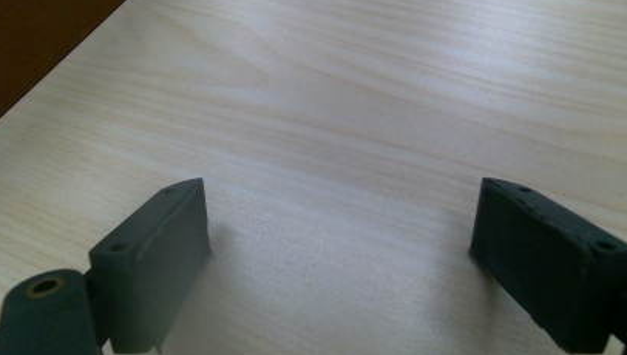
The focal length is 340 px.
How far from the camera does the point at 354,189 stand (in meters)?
0.11

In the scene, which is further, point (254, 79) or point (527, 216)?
point (254, 79)

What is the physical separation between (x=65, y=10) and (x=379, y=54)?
0.13 m

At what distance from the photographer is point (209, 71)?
136 mm

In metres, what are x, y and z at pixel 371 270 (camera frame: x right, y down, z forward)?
(0.017, 0.028, 0.099)

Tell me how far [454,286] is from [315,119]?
72 millimetres

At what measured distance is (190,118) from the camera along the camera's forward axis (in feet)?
0.41

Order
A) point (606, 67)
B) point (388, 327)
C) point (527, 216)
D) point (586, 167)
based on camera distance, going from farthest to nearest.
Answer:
point (606, 67) → point (586, 167) → point (388, 327) → point (527, 216)

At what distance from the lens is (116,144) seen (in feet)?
0.39

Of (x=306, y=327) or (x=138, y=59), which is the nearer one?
(x=306, y=327)

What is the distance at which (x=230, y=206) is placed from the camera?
4.28 inches

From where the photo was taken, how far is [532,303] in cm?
7.0

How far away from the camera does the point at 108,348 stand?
7.8 centimetres

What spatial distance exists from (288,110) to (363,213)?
1.93 inches

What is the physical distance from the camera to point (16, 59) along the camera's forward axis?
0.12 meters

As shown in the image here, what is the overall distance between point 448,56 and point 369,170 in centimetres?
6.6

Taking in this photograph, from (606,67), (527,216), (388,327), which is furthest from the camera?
(606,67)

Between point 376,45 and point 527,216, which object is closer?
point 527,216

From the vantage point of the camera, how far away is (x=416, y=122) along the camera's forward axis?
124 millimetres

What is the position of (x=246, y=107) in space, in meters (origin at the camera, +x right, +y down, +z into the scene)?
(-0.026, -0.027, 0.128)

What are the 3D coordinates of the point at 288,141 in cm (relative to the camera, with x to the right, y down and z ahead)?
(-0.9, -1.3, 12.1)
